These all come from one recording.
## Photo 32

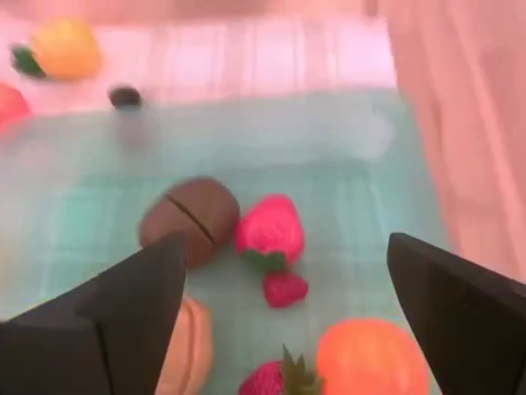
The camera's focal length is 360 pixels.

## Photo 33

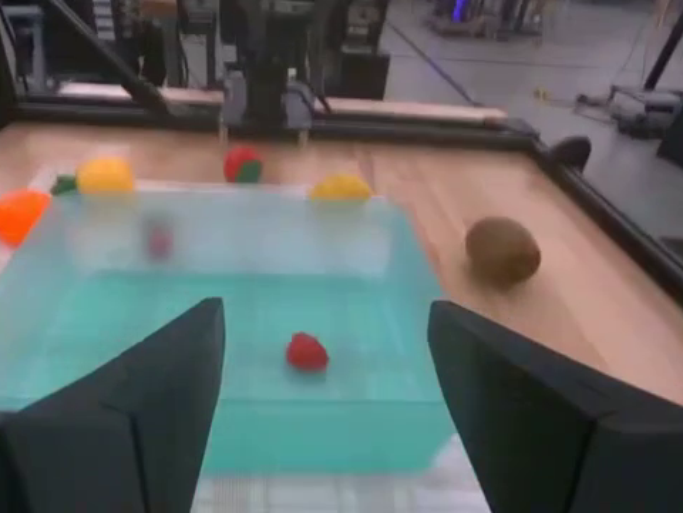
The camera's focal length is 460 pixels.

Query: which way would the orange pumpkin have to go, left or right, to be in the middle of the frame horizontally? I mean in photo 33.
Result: right
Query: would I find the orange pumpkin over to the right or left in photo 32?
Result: right
